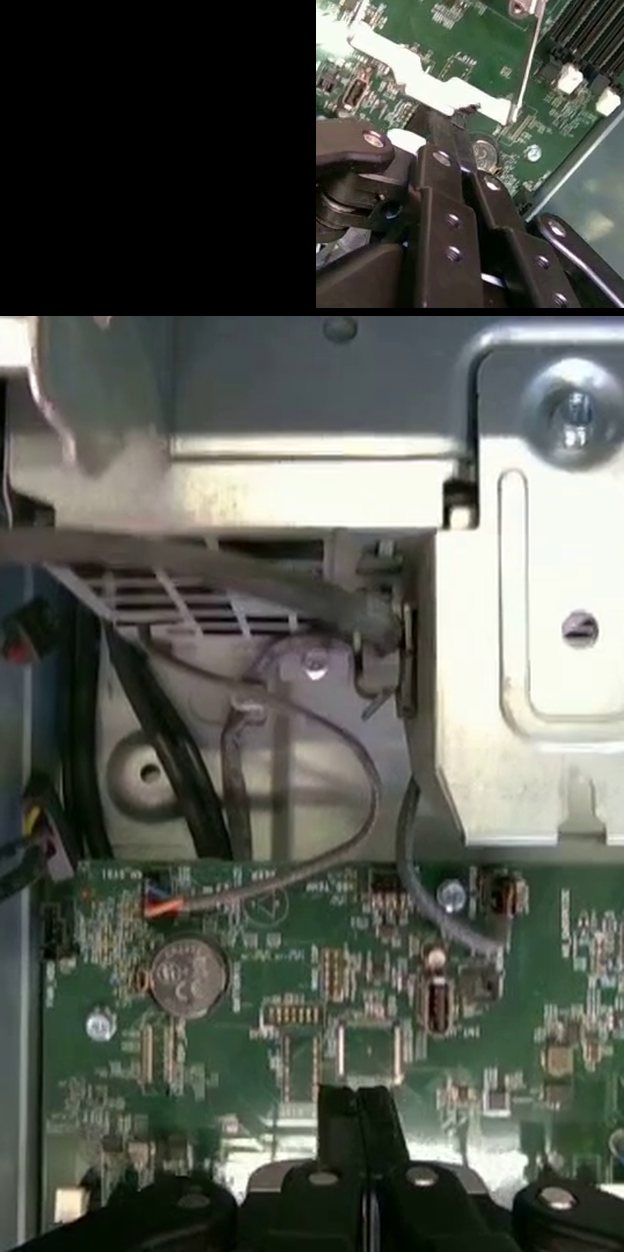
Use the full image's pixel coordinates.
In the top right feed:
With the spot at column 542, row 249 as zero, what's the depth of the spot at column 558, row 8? About 3.5 inches further away.
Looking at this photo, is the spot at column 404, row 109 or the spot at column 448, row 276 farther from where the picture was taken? The spot at column 404, row 109 is more distant.
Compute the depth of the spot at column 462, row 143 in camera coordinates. Maybe 5.8 inches.
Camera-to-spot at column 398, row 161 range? The spot at column 398, row 161 sits about 4.8 inches away.
